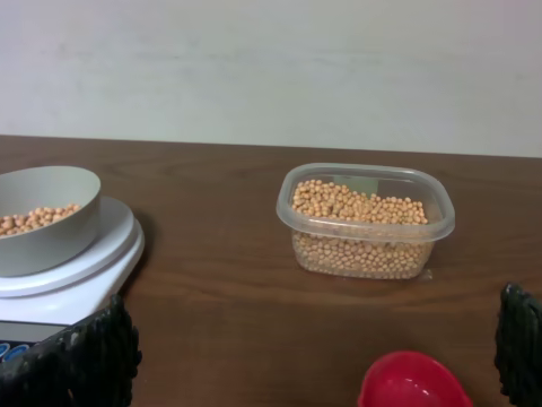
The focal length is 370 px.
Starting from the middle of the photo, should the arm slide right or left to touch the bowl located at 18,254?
left
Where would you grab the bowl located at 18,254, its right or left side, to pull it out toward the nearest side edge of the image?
left
